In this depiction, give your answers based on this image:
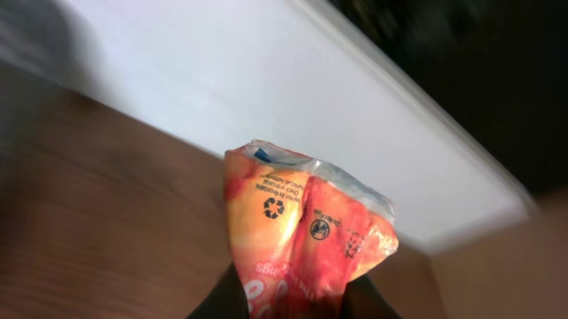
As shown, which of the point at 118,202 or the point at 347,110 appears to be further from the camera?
the point at 347,110

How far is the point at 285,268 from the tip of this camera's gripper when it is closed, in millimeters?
18

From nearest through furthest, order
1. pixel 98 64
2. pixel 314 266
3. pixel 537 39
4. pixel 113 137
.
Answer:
pixel 314 266
pixel 98 64
pixel 113 137
pixel 537 39

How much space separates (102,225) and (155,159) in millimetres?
156

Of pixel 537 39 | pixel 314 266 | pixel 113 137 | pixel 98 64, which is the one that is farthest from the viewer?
pixel 537 39

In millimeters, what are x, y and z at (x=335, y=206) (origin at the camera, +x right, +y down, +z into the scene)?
(14, 13, 79)

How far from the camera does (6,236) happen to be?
1.173ft

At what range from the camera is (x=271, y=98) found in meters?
0.52

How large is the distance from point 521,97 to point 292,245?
969 mm

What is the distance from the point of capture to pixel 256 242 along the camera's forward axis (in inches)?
3.02

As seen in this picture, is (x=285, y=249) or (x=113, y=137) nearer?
(x=285, y=249)

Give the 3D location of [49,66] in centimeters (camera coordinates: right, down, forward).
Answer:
(-38.3, -15.1, 46.1)

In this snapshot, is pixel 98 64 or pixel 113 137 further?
pixel 113 137

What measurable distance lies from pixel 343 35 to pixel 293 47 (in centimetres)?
8.1

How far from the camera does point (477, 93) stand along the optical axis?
0.81 meters

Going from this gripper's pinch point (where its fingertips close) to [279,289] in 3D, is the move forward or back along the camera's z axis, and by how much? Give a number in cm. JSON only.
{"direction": "back", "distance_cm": 1.9}

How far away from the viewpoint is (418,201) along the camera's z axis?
2.683 feet

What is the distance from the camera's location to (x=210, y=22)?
40.9 cm

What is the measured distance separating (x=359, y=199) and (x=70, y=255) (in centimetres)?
45.5

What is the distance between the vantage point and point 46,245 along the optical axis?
378 millimetres

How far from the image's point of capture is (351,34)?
458mm

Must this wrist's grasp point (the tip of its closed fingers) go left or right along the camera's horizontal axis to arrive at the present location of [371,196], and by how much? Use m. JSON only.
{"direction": "right", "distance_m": 0.027}

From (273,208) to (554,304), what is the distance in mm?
1095

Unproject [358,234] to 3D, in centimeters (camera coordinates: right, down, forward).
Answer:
(1.9, 2.0, 7.6)

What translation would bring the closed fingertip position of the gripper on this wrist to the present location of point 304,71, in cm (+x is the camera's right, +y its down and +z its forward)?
(3.2, -18.0, 38.2)

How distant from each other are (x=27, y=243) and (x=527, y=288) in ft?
3.86

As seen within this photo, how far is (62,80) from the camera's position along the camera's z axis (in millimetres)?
483
